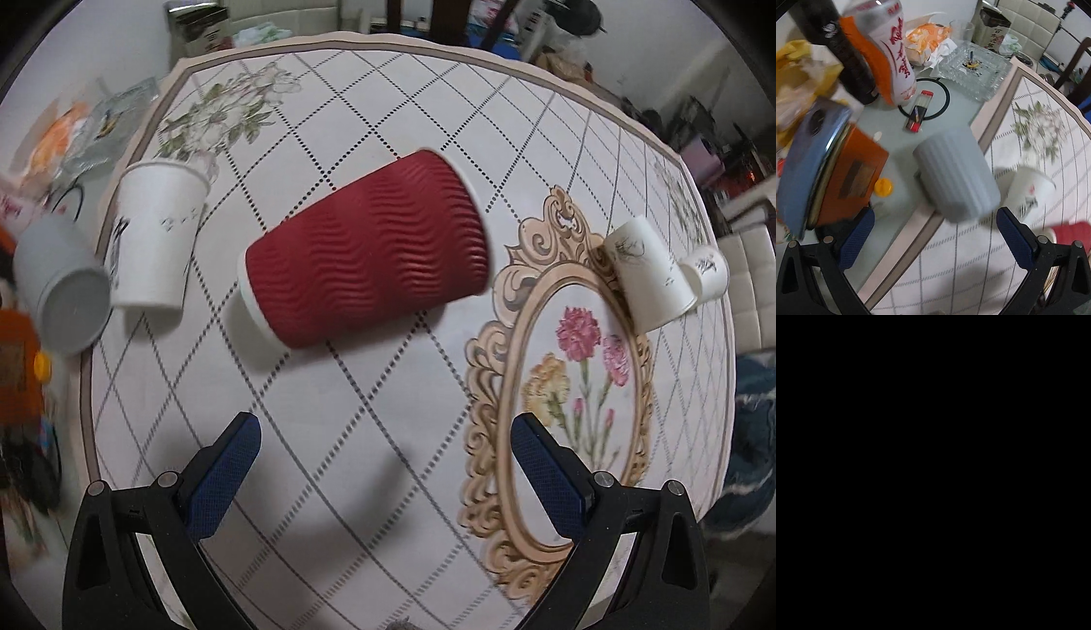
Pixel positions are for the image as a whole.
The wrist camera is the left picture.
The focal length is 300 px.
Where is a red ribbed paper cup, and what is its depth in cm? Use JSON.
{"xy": [364, 252], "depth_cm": 11.8}
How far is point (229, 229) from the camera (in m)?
0.18
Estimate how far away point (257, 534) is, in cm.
15.6
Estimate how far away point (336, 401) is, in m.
0.18
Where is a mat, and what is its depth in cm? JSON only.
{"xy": [340, 436], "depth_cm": 17.3}
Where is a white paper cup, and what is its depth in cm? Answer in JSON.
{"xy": [155, 238], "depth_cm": 12.9}
